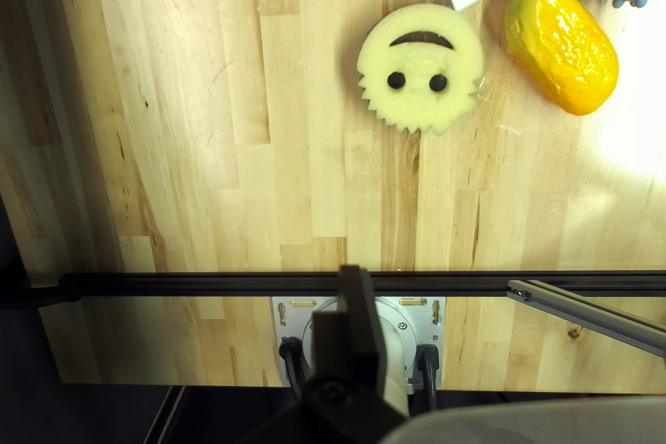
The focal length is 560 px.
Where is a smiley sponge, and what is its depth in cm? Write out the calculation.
Pixel: (420, 52)
Edge pixels: (359, 52), (474, 81)
Span in pixels = sqrt((474 - 359)^2 + (81 - 52)^2) = 119 px
True span: about 9.7 cm
Depth = focal length * true span / span in pixels = 560 * 9.7 / 119 = 45.6 cm
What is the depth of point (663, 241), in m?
0.539
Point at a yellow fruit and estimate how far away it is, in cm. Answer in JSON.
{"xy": [560, 44], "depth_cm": 42.8}
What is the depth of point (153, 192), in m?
0.576
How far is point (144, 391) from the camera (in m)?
0.985
